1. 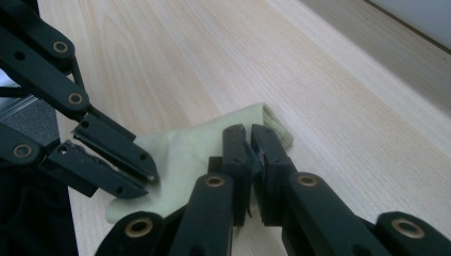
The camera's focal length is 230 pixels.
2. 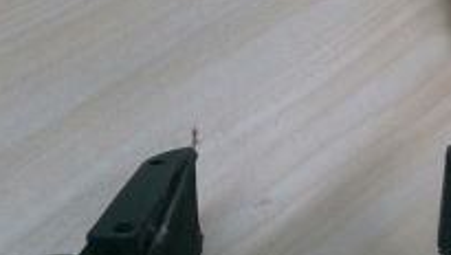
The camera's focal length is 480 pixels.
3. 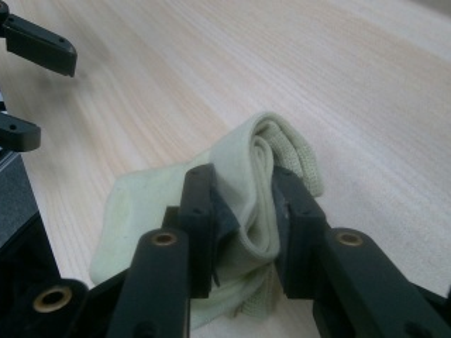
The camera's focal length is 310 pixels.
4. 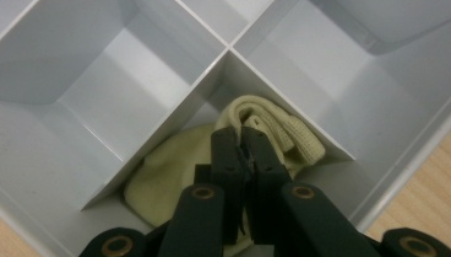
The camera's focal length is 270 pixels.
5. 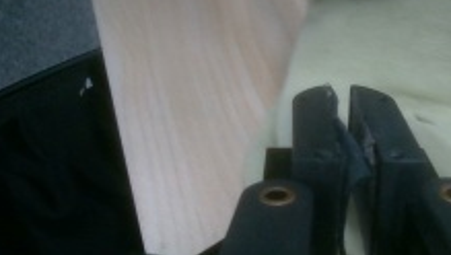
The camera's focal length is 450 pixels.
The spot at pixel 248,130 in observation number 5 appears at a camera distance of 148 mm.
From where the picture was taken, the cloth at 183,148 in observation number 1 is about 111 mm away.
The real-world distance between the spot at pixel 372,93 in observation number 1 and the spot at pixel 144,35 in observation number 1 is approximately 181 mm.
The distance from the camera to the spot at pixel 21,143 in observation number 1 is 87 mm.
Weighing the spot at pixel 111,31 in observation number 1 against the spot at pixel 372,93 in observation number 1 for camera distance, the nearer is the spot at pixel 372,93 in observation number 1.
